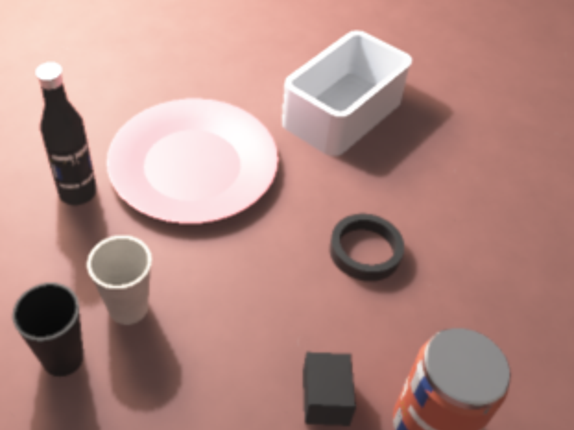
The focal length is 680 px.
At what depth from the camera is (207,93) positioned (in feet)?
3.807

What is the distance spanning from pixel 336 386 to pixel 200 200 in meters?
0.354

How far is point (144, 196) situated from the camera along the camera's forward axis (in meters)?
0.991

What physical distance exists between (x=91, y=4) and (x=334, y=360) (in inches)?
34.83

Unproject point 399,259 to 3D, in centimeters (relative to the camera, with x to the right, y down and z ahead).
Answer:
(14.8, 5.8, 94.1)

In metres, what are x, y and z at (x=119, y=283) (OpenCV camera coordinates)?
(-0.220, 0.090, 0.884)

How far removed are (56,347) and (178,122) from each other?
0.467m

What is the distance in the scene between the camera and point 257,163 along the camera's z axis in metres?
1.049

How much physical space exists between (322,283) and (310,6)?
2.105ft

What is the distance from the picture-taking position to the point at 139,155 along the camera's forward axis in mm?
1048

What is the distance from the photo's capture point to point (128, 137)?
1058 mm

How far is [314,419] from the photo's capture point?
80.2 centimetres

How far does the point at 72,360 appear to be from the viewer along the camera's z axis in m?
0.799

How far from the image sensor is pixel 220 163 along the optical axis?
105.4cm

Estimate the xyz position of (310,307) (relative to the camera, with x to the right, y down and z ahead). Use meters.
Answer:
(0.030, 0.120, 0.911)

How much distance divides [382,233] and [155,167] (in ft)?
1.158

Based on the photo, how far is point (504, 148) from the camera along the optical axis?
112.1cm

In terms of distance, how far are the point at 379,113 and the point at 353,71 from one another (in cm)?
12.7
